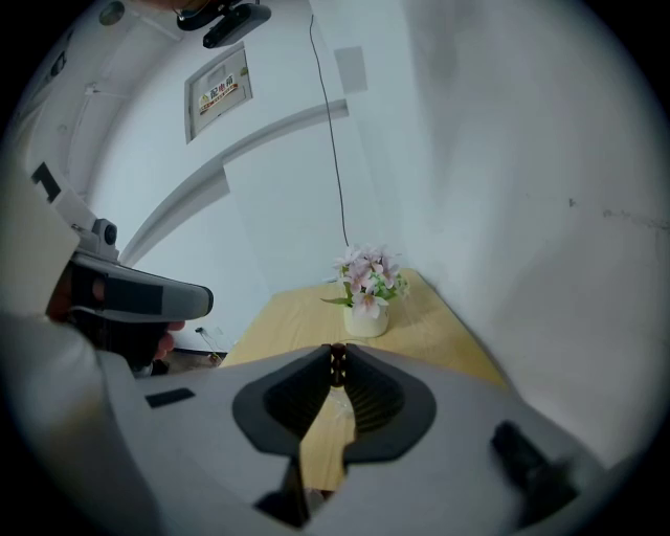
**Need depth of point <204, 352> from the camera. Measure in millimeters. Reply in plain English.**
The depth of point <204, 352> is 1331 millimeters.

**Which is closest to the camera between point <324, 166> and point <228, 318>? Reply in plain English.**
In the comparison between point <324, 166> and point <228, 318>, the closer to the camera is point <324, 166>.

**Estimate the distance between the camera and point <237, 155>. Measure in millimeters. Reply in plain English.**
The depth at point <237, 155> is 640 millimeters.

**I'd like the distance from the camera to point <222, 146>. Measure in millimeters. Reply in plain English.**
Point <222, 146> has a depth from the camera of 587 millimeters.

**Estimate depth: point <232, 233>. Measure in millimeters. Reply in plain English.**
The depth at point <232, 233> is 882 millimeters.

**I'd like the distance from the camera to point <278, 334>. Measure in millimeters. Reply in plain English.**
Looking through the camera, point <278, 334> is about 423 millimeters away.

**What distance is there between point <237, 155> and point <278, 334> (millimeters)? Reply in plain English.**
The direct distance between point <237, 155> and point <278, 334> works out to 870 millimeters.

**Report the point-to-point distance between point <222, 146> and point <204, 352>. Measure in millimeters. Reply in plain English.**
distance from point <222, 146> to point <204, 352> is roughly 1947 millimeters

